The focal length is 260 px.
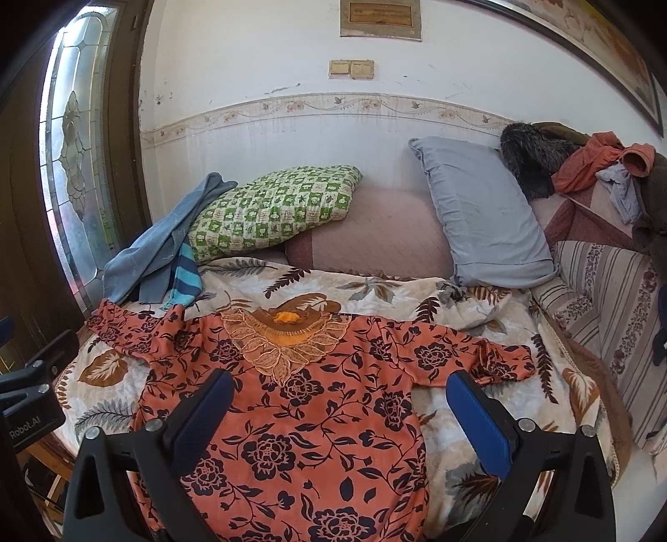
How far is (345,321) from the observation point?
55.2cm

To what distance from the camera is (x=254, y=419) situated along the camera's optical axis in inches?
13.25

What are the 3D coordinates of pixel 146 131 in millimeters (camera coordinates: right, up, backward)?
(-972, 824, -826)

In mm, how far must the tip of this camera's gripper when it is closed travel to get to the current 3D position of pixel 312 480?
251

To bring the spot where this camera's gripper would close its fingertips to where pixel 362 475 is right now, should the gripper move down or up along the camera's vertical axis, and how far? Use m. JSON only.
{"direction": "down", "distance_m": 0.203}

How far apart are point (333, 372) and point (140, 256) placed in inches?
24.19

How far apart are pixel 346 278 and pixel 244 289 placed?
283mm

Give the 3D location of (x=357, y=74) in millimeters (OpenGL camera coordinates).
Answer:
(75, 849, -717)

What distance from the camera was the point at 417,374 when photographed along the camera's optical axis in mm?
414

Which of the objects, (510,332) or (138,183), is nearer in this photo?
(510,332)

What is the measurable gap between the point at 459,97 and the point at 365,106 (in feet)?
1.269

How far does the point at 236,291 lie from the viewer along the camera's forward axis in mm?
625

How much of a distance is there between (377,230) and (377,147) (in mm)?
399

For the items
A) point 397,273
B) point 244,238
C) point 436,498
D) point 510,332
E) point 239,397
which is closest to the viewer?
point 436,498

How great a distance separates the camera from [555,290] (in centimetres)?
56.8

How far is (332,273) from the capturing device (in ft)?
2.359

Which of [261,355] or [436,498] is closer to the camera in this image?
[436,498]

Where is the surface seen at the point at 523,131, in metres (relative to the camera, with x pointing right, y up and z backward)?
(0.664, 0.579, -0.593)

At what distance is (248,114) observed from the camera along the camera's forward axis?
2.748 ft

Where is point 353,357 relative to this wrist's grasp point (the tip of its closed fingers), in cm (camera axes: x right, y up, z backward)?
(2.7, -7.9, -33.0)

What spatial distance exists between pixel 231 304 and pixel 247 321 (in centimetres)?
10.2

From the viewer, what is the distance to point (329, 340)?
505 mm

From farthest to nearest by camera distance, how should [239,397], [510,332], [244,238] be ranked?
[244,238] → [510,332] → [239,397]

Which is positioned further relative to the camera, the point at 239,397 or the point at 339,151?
the point at 339,151

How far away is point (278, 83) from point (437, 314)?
1040 mm

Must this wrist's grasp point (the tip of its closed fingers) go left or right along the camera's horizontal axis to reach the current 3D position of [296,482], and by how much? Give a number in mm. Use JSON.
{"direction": "left", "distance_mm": 55}

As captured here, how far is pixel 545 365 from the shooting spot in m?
0.422
